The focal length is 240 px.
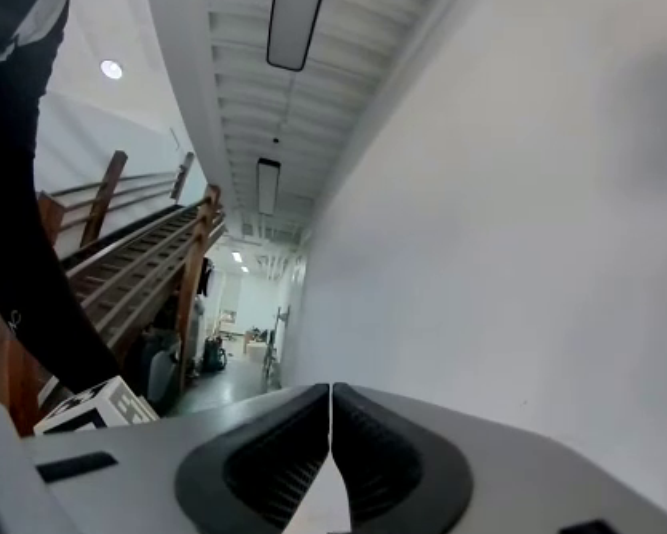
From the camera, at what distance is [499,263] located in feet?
1.368

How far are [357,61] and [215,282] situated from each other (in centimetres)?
367.3

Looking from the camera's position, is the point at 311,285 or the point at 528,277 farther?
the point at 311,285

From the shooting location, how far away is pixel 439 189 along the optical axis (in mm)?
642

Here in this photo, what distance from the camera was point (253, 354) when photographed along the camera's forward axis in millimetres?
3826

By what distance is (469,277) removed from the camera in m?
0.490

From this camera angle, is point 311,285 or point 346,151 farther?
point 311,285

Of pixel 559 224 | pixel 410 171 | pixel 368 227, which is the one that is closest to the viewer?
pixel 559 224

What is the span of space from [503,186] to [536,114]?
0.532 ft

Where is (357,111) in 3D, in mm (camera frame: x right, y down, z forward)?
(167, -1101, 1548)

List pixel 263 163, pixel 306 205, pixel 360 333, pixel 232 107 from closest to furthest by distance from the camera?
pixel 360 333, pixel 232 107, pixel 263 163, pixel 306 205

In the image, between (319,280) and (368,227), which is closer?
(368,227)

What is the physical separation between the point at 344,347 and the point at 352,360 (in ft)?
0.432

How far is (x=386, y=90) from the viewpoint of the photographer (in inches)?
46.68

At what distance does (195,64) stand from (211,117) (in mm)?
539

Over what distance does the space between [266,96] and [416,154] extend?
1.298 meters

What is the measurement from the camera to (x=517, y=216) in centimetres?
38.8

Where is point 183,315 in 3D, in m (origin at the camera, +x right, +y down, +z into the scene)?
(-1.559, 0.498, 2.258)

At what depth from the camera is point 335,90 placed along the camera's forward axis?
1398 mm

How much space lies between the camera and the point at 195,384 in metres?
2.692

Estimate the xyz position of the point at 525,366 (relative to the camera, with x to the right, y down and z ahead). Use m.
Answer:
(0.316, 0.163, 0.320)

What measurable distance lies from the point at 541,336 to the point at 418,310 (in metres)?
0.359

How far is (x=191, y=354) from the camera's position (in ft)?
8.833
